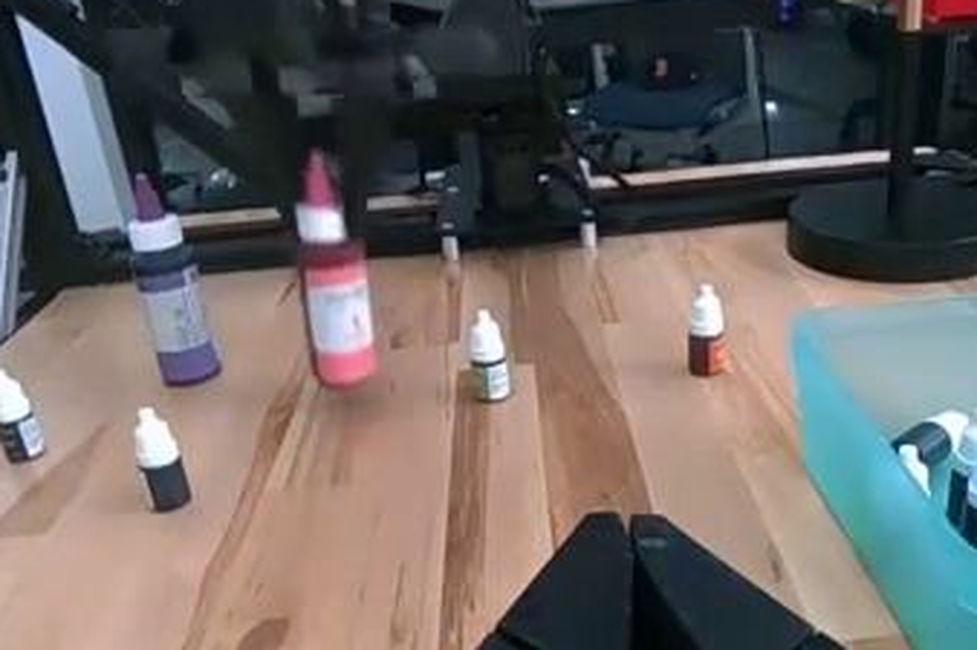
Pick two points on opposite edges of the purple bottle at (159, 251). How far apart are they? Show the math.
Physical size ≈ 12.6 cm
Edge pixels: (138, 174), (195, 383)
Size in the image = √((195 − 138)² + (383 − 174)²) = 217 px
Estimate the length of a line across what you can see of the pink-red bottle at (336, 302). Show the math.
Physical size ≈ 12.0 cm
Edge pixels: (317, 154), (348, 385)
Size in the image = √((348 − 317)² + (385 − 154)²) = 233 px
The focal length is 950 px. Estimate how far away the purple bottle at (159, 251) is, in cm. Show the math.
Depth = focal length × physical size / size in the image = 950 × 12.6 / 217 = 55.2 cm
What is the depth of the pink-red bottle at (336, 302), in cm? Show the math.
Depth = focal length × physical size / size in the image = 950 × 12.0 / 233 = 48.9 cm
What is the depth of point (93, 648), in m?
0.35
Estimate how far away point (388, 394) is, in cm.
52.5
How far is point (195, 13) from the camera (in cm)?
39.8
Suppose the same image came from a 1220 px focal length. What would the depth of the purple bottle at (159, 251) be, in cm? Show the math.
Depth = focal length × physical size / size in the image = 1220 × 12.6 / 217 = 70.8 cm
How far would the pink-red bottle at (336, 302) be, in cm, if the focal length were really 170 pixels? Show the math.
Depth = focal length × physical size / size in the image = 170 × 12.0 / 233 = 8.8 cm
